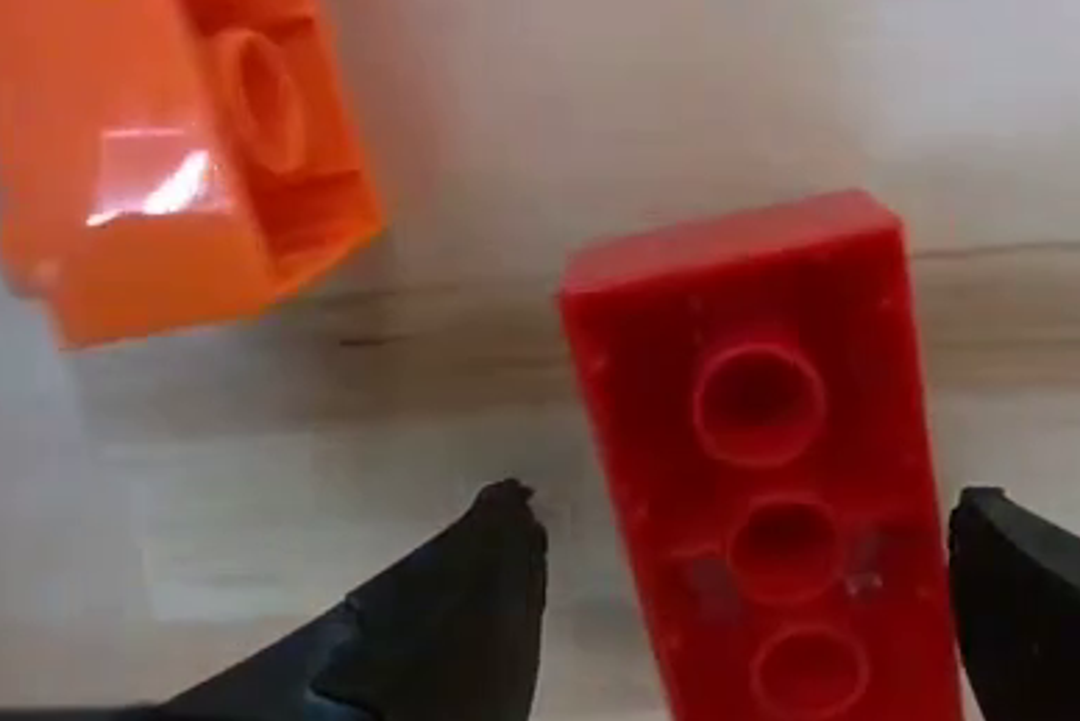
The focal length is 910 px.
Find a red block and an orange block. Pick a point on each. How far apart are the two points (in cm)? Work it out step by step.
Red block: at (736, 315), depth: about 8.6 cm
Orange block: at (118, 40), depth: about 6.8 cm
Offset in the image plane: about 5.2 cm
Depth offset = 8.6 - 6.8 = 1.8 cm
Distance = sqrt(offset in the image plane^2 + depth offset^2) = sqrt(5.2^2 + 1.8^2) = 5.5 cm
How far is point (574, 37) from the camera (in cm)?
9.8
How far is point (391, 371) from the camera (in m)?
0.111
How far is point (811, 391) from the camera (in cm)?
8.8
